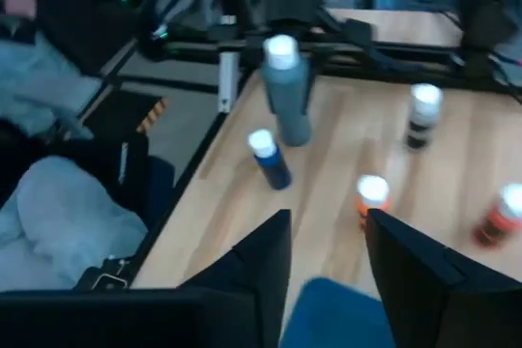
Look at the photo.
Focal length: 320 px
Would the round white cap at column 280, row 44 remain out ahead of the end effector after it moves 400 millimeters forward? Return a boolean.
false
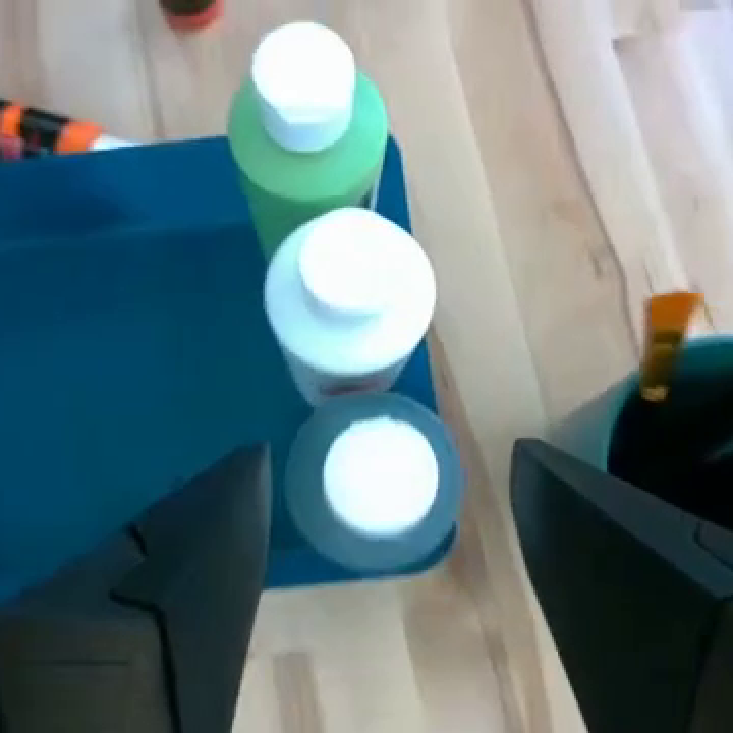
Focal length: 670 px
Would the white bottle at column 349, row 277 remain out ahead of the end effector after it moves 50 millimeters forward? Return a boolean.
true
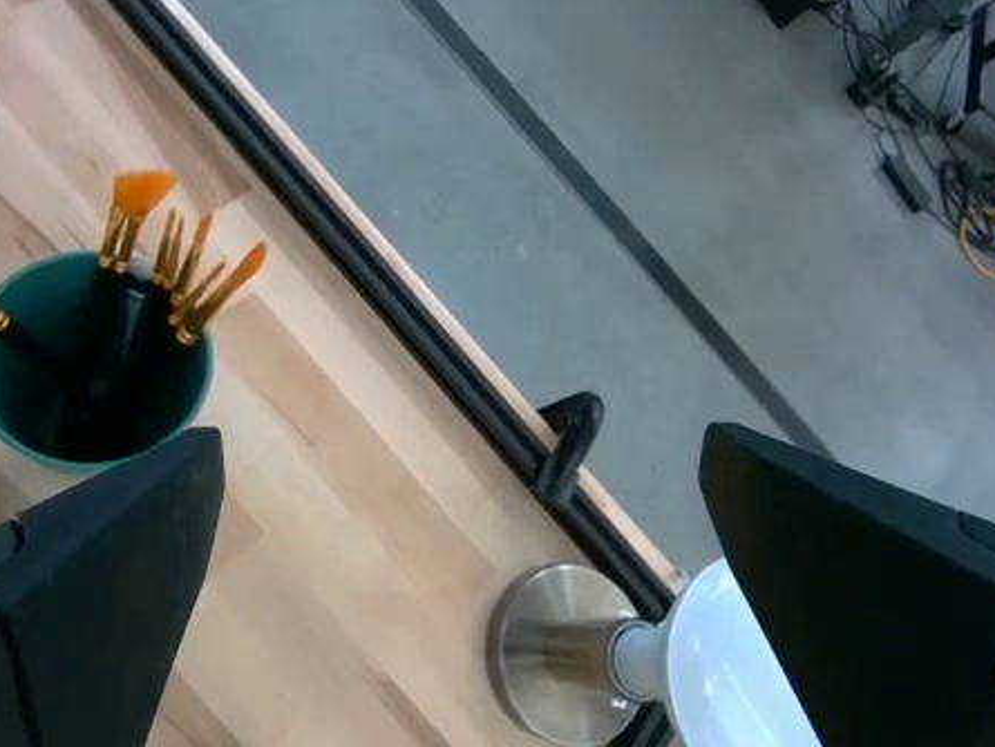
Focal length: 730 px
Would the green cup remain out ahead of the end effector after it moves 70 millimeters forward? Return a boolean.
true
